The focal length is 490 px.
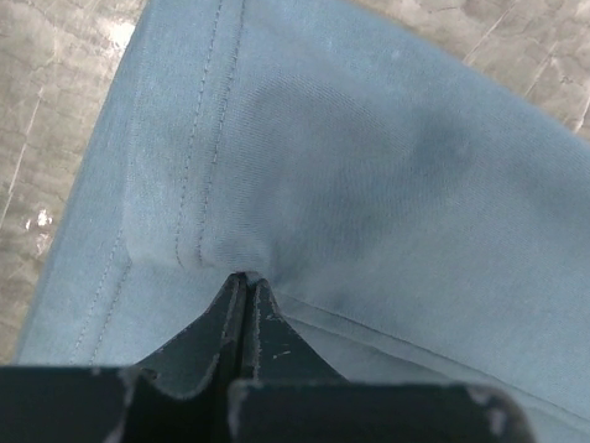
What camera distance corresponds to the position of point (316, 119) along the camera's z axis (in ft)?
0.498

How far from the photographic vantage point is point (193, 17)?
5.72 inches

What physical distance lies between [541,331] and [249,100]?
129mm

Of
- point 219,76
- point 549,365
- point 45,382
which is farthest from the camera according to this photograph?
point 549,365

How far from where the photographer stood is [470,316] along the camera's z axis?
170 millimetres

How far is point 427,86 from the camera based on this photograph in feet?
0.505

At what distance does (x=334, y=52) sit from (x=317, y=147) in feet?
0.097

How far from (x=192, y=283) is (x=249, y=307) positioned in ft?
0.171

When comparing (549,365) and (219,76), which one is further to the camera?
(549,365)

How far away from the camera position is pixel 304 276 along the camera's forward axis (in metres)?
0.164

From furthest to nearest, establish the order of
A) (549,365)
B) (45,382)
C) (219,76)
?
(549,365), (219,76), (45,382)

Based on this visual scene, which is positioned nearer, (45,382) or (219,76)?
(45,382)

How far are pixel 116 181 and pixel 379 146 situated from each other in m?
0.085

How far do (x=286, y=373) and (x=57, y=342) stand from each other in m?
0.120

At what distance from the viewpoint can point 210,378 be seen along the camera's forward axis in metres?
0.072

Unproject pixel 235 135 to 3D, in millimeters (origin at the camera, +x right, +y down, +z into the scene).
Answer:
(-19, -27, 150)

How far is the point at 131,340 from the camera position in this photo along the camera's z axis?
0.164 metres

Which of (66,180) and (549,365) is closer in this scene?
(66,180)

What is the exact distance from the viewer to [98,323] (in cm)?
16.2

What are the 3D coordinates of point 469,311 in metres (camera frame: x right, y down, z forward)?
(0.060, 0.031, 0.170)

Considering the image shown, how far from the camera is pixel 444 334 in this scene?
17.1 centimetres

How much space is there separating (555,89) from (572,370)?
10.0cm

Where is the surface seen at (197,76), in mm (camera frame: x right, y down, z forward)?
(-30, -44, 147)
